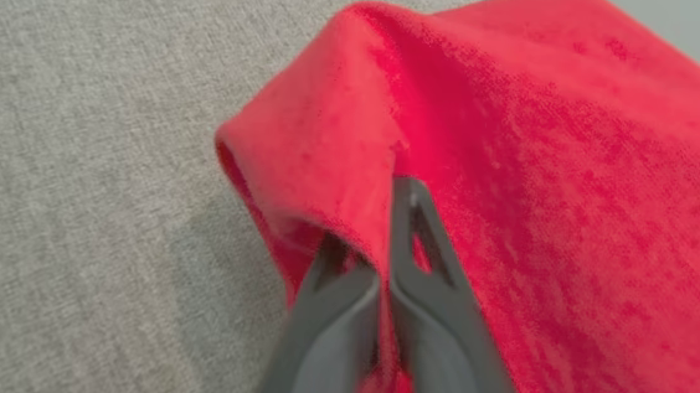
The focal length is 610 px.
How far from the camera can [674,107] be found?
111 mm

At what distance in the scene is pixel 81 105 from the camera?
164 mm

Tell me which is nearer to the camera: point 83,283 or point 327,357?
point 327,357

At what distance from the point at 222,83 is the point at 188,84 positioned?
0.010 metres

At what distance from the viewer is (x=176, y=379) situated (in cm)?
14.1

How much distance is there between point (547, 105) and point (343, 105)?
0.119 ft

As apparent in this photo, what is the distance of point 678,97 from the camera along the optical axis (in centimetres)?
11.3

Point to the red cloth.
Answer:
[623, 225]

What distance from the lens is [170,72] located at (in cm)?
17.9

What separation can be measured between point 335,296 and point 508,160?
4.6 centimetres

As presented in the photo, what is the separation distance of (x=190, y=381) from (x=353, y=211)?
0.245 feet

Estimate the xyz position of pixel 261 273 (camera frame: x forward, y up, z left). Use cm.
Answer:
(16.0, -1.9, 2.3)

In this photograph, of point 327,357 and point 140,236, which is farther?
point 140,236

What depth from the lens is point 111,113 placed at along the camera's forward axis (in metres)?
0.166

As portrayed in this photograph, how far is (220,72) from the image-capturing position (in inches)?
7.32

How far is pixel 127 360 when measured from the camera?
13.9 cm

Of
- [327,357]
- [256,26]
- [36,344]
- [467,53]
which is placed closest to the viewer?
[327,357]

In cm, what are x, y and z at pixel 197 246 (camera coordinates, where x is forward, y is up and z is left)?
(15.7, -1.2, 3.8)
